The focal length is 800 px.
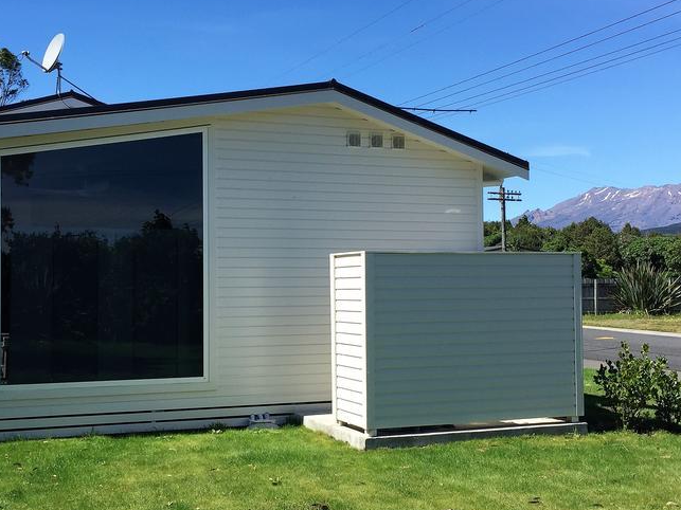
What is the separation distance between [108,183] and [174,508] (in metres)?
4.21

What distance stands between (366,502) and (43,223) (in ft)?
15.5

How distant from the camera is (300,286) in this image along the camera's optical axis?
955 centimetres

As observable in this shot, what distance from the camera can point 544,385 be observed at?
345 inches

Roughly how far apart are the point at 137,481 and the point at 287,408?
3.07m

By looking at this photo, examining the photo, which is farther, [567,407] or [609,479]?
[567,407]

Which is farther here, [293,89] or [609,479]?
[293,89]

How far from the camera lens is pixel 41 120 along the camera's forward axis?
825cm

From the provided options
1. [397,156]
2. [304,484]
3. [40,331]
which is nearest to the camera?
[304,484]

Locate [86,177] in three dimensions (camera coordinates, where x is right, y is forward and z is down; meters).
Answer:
(-2.78, 8.67, -0.85)

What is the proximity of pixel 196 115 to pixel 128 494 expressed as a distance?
14.5ft

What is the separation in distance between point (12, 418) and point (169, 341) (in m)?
1.83

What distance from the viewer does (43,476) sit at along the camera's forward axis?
668 cm

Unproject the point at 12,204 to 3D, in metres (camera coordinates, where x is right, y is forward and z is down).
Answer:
(-3.47, 8.37, -0.53)

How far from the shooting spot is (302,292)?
9553 millimetres

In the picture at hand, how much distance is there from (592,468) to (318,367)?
361cm

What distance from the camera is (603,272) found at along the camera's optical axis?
43181 millimetres

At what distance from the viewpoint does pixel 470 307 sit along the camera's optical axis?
8.50 m

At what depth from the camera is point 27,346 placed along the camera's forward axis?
832 cm

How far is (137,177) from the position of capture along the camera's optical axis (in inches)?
351

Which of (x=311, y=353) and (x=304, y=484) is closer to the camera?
(x=304, y=484)

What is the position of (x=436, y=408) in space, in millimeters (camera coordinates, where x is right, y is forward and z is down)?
(993, 8267, 1592)

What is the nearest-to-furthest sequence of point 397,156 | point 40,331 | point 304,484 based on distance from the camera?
point 304,484
point 40,331
point 397,156
